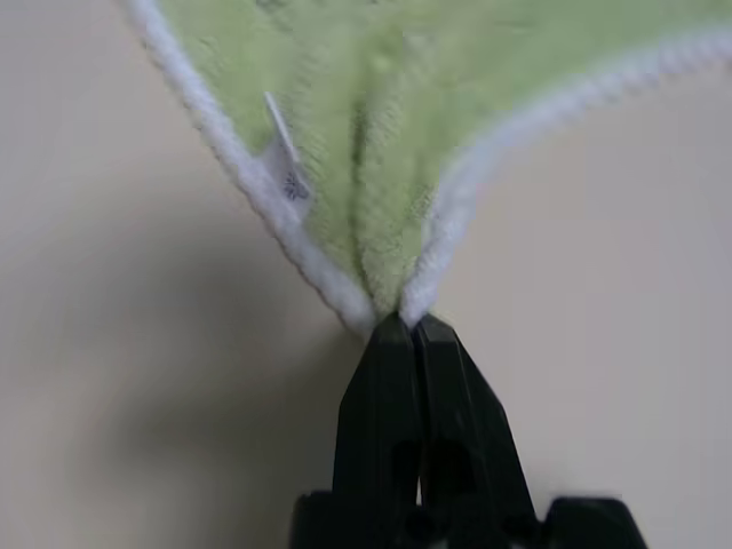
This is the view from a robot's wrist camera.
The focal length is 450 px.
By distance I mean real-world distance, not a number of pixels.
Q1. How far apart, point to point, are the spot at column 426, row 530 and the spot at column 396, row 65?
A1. 5.3 inches

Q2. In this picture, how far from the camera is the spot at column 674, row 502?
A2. 5.8 inches

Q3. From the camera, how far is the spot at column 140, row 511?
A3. 5.1 inches

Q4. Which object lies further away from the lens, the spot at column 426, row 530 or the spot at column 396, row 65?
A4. The spot at column 396, row 65

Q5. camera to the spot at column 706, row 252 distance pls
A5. 6.7 inches

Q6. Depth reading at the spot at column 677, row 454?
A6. 5.9 inches

